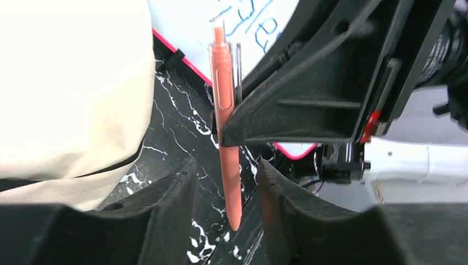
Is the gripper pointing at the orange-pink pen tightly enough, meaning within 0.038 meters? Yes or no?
No.
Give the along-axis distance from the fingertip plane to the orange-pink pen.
0.020 meters more.
